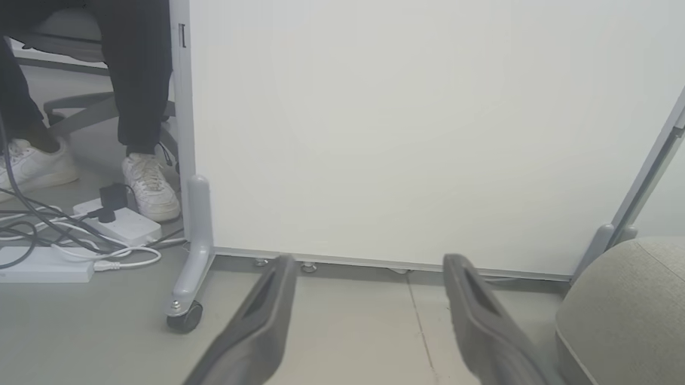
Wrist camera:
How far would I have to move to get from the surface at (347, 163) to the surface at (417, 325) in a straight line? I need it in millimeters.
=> 361 millimeters
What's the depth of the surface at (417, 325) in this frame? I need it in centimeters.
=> 74.2 centimeters
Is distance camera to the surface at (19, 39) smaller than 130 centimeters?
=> yes
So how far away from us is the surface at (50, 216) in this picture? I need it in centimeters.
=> 89.7 centimeters
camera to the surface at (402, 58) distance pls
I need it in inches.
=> 24.7 inches
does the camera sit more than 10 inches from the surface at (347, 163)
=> yes
